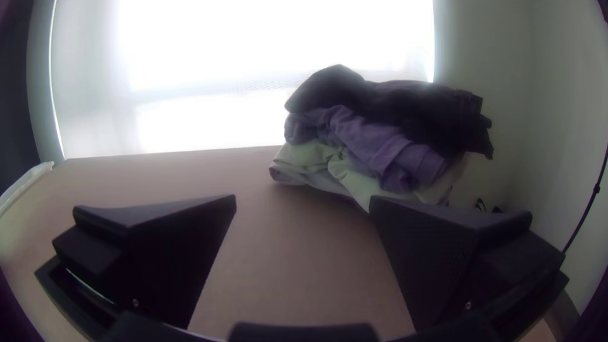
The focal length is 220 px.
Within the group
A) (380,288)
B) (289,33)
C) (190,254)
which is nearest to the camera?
(190,254)

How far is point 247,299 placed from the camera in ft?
0.558

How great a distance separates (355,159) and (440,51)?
74.6cm

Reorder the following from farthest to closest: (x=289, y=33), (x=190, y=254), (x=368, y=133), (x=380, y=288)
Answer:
(x=289, y=33), (x=368, y=133), (x=380, y=288), (x=190, y=254)

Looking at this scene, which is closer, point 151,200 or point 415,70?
point 151,200

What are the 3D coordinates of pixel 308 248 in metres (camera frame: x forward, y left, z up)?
(0.239, -0.004, -0.123)

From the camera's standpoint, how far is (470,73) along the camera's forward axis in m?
0.702

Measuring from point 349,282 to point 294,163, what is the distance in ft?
0.620

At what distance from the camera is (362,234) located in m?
0.256

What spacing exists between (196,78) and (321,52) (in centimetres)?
44.1

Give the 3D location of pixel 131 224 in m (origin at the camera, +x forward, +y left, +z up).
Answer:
(0.040, 0.045, -0.021)

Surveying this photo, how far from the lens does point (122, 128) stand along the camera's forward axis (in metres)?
0.696

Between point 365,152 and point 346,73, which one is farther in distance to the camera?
point 346,73

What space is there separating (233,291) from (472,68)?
3.521 feet

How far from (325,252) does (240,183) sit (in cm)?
21.7

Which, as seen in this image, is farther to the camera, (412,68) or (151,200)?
(412,68)

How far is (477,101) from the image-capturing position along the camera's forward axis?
0.231 m

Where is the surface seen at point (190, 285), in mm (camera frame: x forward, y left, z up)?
(61, 43, -53)

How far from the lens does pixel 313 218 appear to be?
11.59 inches

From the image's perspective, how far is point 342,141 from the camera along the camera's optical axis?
0.265 metres

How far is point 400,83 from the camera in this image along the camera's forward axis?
258 mm

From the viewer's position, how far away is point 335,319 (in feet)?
0.488

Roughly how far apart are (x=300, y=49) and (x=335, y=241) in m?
0.610
